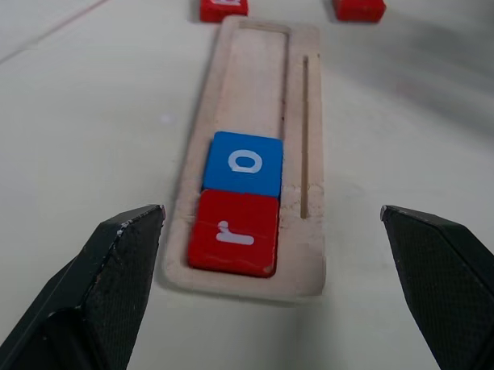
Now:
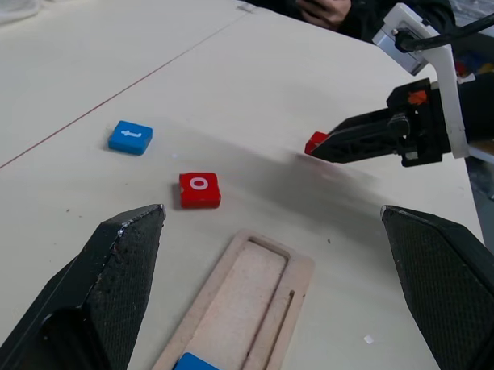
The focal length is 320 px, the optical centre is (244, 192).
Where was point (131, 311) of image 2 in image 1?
on the gripper
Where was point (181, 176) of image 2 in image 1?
out of view
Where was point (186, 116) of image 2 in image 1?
out of view
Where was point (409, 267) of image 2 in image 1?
on the gripper
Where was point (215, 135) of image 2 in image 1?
out of view
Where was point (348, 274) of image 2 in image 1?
out of view
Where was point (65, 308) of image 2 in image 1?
on the gripper
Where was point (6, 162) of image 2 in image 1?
out of view
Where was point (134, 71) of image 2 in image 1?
out of view
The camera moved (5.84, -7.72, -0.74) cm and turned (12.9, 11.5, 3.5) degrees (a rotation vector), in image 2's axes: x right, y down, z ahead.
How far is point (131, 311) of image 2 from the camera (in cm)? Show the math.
In image 1: it moves with the camera, so can't triangulate
Depth ≈ 7.5 cm
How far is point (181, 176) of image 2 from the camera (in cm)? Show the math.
In image 1: out of view, so can't triangulate
Depth ≈ 24.8 cm
